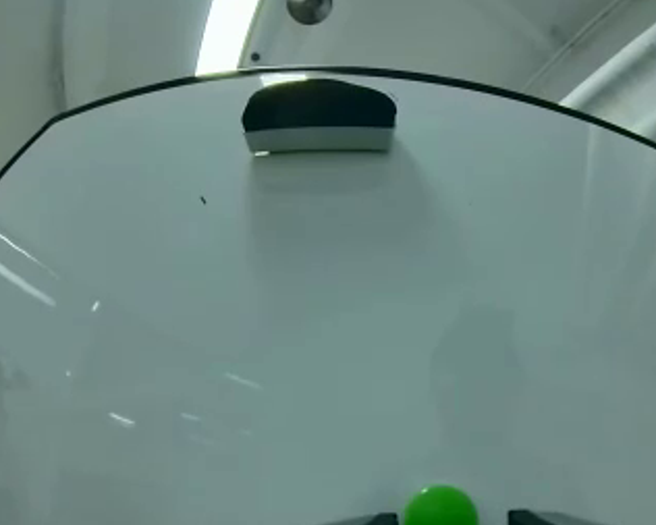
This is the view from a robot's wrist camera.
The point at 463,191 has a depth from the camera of 22.0 cm.
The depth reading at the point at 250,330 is 16.1 cm.
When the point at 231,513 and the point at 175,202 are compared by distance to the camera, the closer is the point at 231,513.
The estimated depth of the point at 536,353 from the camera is 13.1 cm.
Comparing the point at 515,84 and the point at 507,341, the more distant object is the point at 515,84.
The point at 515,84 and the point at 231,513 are 188.3 cm apart.
